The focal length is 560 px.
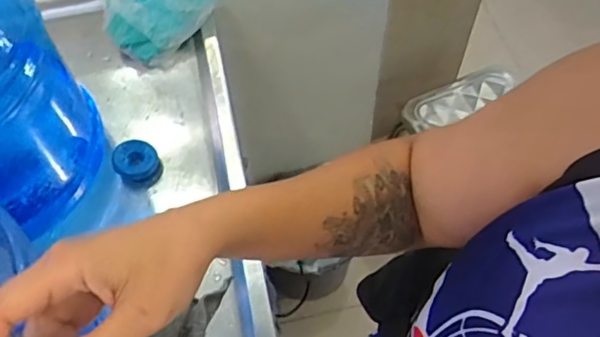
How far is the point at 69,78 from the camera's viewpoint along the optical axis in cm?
66.0

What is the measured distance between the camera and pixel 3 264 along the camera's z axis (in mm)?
438

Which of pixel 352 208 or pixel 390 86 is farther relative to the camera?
pixel 390 86

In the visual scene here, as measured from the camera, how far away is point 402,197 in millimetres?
430

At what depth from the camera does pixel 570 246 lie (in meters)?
0.251

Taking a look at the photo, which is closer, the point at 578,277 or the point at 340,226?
the point at 578,277

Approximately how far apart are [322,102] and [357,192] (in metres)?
0.722

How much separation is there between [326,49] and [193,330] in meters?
0.704

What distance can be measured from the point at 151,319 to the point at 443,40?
4.198ft

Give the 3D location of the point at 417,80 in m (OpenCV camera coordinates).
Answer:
(0.312, -0.235, 1.506)

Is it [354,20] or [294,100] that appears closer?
[354,20]

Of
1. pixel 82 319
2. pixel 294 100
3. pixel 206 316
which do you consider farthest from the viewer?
pixel 294 100

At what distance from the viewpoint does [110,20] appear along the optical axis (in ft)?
2.591

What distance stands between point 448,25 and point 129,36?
863 mm

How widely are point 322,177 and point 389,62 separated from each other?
1079 mm

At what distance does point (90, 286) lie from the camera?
0.290 meters

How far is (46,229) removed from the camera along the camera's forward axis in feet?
2.175

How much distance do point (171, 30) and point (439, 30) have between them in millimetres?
812

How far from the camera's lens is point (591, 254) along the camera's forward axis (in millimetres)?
243

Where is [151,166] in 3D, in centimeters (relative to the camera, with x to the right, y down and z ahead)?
(-18.7, -0.2, 70.8)

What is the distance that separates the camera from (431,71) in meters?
1.495

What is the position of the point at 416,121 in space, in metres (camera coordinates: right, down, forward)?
(0.254, -0.103, 1.231)

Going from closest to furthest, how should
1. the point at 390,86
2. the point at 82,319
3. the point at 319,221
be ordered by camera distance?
the point at 82,319
the point at 319,221
the point at 390,86
